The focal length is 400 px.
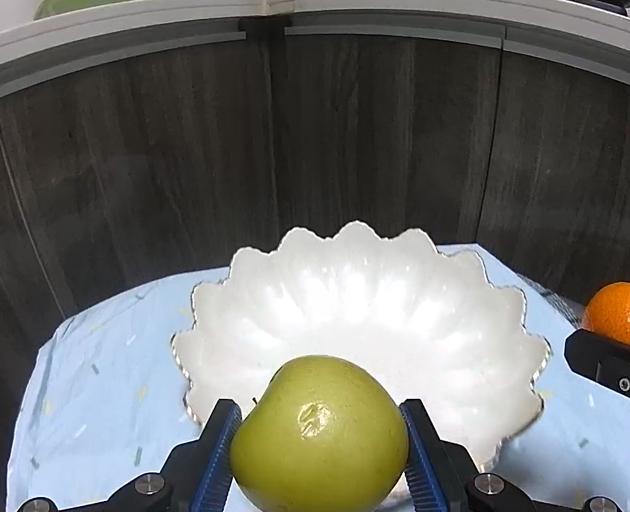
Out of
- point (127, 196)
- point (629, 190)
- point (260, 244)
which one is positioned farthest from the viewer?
point (260, 244)

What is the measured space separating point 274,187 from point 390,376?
0.510 metres

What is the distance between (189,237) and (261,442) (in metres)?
0.578

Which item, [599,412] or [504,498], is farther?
[599,412]

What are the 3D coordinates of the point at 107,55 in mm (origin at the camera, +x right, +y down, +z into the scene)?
(-258, -262, 413)

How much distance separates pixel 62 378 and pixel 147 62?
405 mm

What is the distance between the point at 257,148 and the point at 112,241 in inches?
11.82

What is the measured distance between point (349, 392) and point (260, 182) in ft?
2.167

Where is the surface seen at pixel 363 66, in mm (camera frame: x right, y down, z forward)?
(68, -278, 534)

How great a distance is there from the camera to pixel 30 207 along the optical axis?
39.6cm

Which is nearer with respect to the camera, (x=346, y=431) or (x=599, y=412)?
(x=346, y=431)

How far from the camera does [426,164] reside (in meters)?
0.545

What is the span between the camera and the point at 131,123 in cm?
47.8

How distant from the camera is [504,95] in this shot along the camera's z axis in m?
0.431

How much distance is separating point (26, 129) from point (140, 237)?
24.0 cm

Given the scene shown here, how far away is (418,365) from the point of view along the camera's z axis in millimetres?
335

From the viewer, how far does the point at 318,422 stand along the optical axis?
0.280 ft

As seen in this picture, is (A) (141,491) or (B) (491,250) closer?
(A) (141,491)

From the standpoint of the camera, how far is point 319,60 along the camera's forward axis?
1.879ft

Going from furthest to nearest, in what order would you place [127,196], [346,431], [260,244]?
[260,244] → [127,196] → [346,431]

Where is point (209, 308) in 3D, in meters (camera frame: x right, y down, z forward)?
(-0.089, 0.043, 0.328)

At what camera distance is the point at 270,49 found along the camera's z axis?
0.617 metres

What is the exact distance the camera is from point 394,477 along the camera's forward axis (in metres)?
0.086
